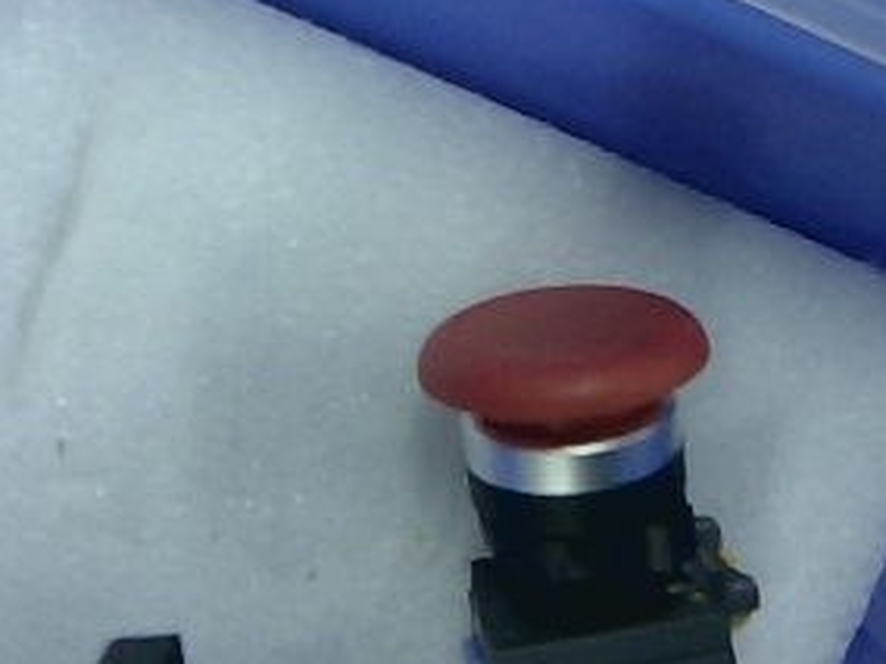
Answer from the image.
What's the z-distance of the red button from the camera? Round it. Around 18 centimeters.
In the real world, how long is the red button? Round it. Around 4 centimeters.
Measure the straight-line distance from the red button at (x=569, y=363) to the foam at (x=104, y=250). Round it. Around 7 centimeters.
